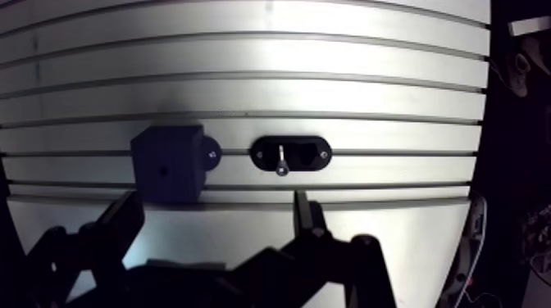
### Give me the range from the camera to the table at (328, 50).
approx. 36.7 centimetres

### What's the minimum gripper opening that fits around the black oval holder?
approx. 4.6 centimetres

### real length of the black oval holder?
approx. 10.6 centimetres

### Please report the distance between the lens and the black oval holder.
approx. 37.8 centimetres

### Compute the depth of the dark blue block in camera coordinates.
approx. 33.6 centimetres

